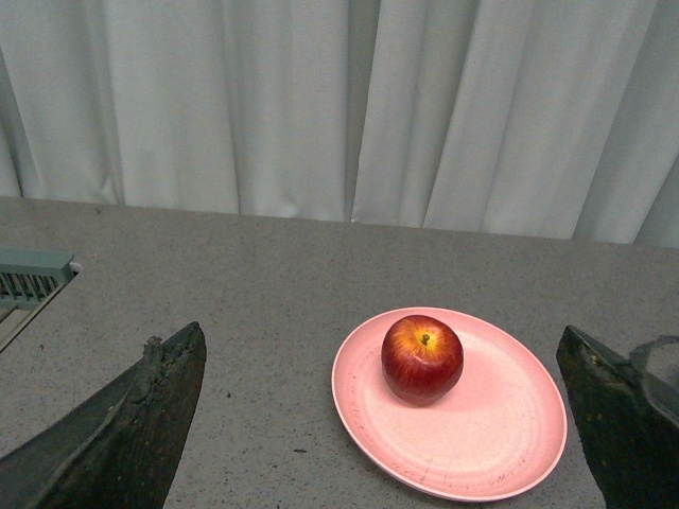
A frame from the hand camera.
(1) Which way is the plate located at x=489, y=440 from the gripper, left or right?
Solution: Hmm, right.
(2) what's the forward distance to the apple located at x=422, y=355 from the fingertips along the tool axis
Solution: 21.5 cm or so.
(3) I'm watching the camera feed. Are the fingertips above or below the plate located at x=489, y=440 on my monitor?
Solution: The fingertips appear above the plate located at x=489, y=440 in the photo.
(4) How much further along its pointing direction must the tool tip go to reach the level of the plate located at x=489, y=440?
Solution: About 17.8 cm along the axis.
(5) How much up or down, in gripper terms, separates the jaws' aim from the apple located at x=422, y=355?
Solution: 20.3 cm down relative to the gripper axis.
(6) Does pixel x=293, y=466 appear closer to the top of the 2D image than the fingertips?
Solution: No.
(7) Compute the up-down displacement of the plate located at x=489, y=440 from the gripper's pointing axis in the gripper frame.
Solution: You need 27.5 cm down.
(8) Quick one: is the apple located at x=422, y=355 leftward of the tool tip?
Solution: No
